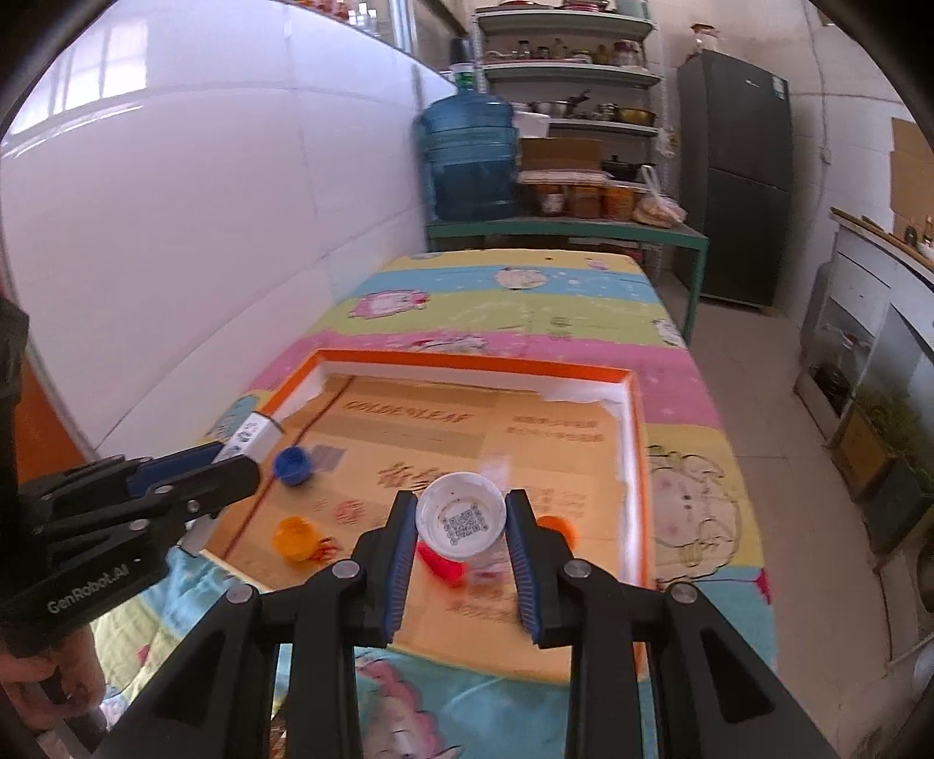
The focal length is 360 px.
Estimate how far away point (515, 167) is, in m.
0.859
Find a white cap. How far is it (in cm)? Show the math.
Position in the image: (462, 509)
Opposite edges: (429, 547), (493, 483)
Span in the image = √((493 - 429)² + (547 - 483)²) = 91 px
Real span ≈ 3.0 cm
Distance from the camera = focal length × real span / span in the image = 360 × 3.0 / 91 = 11.9 cm
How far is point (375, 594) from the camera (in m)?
0.073
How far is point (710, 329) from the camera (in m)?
1.394
